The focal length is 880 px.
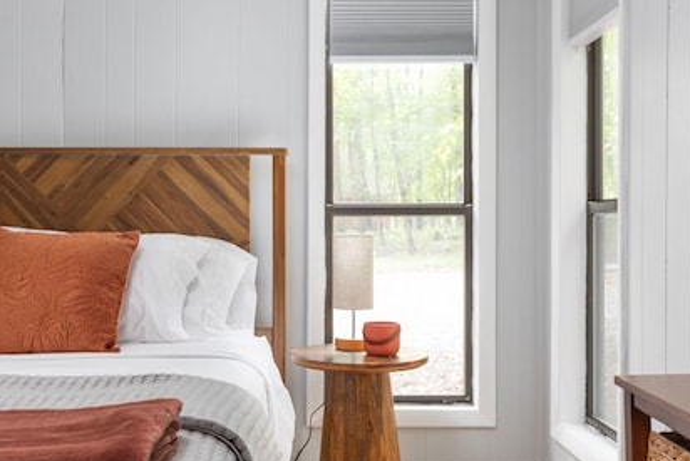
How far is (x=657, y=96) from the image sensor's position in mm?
2389

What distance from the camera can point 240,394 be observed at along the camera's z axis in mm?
1987

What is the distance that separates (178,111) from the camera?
3424 millimetres

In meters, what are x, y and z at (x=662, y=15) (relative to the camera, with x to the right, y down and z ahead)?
(0.82, -0.55, 2.35)

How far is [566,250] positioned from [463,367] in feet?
2.28

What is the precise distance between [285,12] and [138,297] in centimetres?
132

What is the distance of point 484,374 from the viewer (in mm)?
3491

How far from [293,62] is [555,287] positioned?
1310 millimetres

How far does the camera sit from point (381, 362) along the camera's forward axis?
293 centimetres

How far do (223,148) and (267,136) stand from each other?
184 millimetres

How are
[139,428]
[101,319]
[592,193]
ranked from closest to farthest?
[139,428] → [101,319] → [592,193]

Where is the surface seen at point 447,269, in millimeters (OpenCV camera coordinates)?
(415, 157, 3604)

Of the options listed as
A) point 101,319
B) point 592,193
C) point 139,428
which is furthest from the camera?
point 592,193

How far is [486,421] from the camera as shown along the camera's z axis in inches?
138

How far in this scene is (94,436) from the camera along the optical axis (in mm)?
1386

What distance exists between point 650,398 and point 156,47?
2.58 meters

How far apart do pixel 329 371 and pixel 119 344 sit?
70cm

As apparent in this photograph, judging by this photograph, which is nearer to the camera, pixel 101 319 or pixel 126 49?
pixel 101 319

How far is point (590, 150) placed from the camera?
3206 mm

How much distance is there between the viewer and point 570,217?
321cm

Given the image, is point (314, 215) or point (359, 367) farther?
point (314, 215)

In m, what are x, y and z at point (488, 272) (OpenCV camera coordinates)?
(0.56, 0.17, 3.49)
